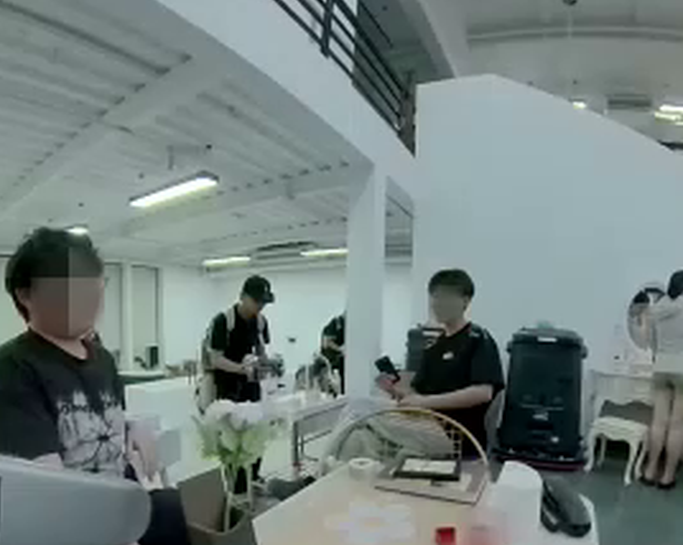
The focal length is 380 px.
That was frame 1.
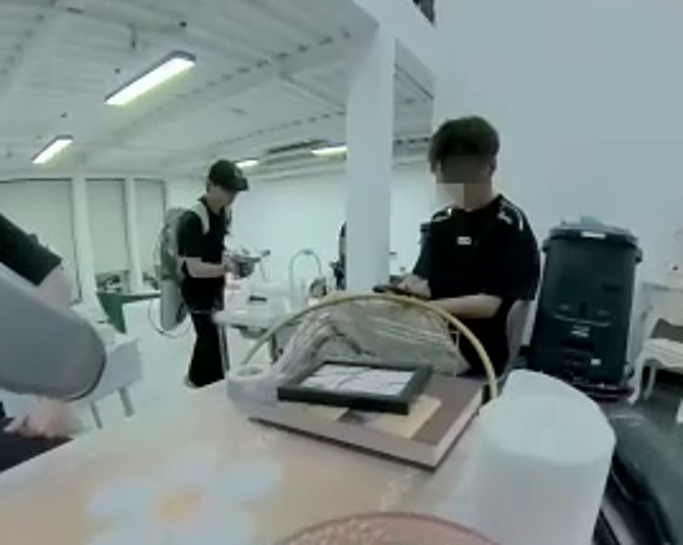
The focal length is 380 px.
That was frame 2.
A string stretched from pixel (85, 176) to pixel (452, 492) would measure 5.89 metres.
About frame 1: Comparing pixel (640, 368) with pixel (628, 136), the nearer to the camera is pixel (640, 368).
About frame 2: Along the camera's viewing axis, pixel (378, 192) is 2.55 metres out.
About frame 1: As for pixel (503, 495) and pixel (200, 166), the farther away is pixel (200, 166).
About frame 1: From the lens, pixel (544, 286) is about 3.10 metres away.
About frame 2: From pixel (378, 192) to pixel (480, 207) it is 1.33 metres.
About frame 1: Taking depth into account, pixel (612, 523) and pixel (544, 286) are 2.07 metres apart.
